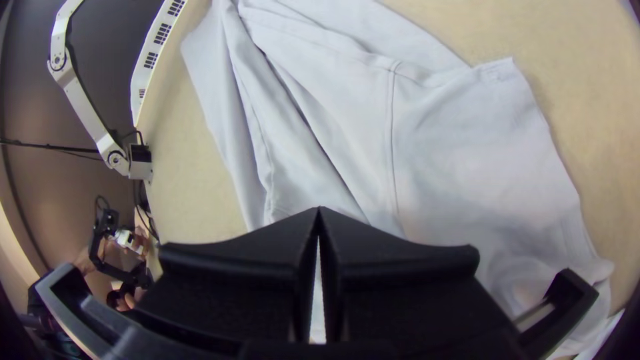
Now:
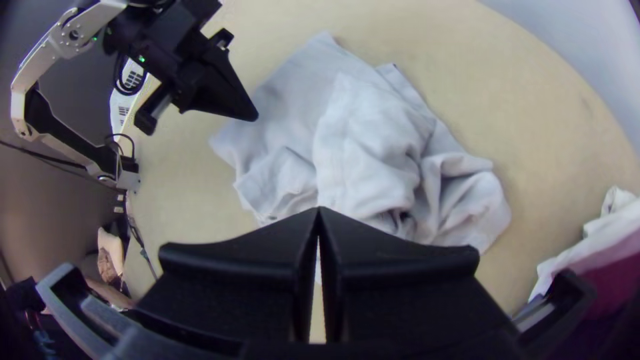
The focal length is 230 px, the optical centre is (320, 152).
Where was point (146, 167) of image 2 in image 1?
[157, 156]
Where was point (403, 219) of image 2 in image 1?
hidden
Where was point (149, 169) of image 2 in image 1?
[159, 158]
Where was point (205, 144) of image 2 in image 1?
[202, 133]
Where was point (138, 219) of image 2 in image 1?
[153, 210]
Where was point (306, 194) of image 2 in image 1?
hidden
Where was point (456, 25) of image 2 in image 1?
out of view
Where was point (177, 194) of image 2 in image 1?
[180, 189]
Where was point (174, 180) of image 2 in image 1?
[177, 173]
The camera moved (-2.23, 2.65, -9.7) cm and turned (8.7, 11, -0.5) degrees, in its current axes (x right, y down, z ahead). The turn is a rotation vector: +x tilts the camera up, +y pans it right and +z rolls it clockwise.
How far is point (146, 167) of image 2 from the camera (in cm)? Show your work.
Match in image 1: (157, 156)
Lens distortion: too large to triangulate
Estimated depth ≈ 42.7 cm
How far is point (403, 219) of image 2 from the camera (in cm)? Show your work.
Match in image 1: hidden, so can't triangulate
Estimated depth ≈ 17.0 cm
